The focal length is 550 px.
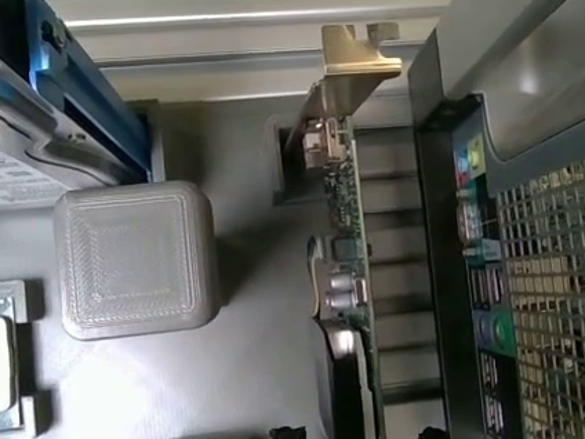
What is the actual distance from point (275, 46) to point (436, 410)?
185 mm

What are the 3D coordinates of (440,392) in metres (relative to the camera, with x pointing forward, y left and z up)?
(0.239, -0.067, -0.078)

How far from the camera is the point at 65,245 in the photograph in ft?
0.340

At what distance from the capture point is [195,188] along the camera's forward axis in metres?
0.108

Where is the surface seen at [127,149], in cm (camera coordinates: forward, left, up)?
(18.9, 5.6, 2.4)

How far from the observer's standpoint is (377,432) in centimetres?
16.2

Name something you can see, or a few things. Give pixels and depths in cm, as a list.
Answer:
- grey block [137, 260]: 10.3 cm
- gpu [348, 319]: 17.4 cm

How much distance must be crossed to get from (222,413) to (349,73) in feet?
0.541

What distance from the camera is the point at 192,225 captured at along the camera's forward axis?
4.12 inches

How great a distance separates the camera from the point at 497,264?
0.201 metres

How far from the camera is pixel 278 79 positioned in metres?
0.257

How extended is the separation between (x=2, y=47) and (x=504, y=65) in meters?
0.160

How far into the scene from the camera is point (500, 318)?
0.664 feet

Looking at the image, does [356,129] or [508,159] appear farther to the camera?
[356,129]

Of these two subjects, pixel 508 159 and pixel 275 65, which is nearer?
pixel 508 159

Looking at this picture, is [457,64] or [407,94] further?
[407,94]

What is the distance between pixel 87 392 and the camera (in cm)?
23.5

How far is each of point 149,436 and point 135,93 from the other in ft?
0.506
